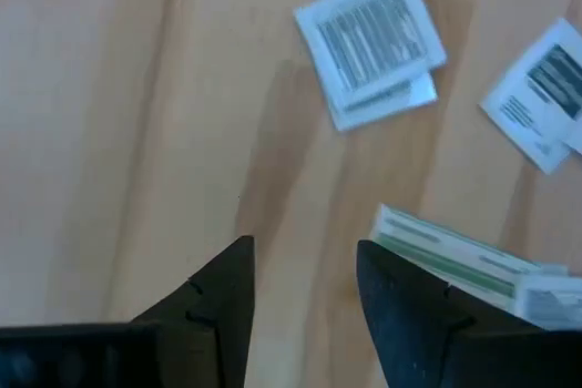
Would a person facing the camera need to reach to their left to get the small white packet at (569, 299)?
yes

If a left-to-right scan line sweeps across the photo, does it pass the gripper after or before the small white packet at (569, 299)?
before

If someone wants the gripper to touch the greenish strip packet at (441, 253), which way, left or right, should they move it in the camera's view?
right

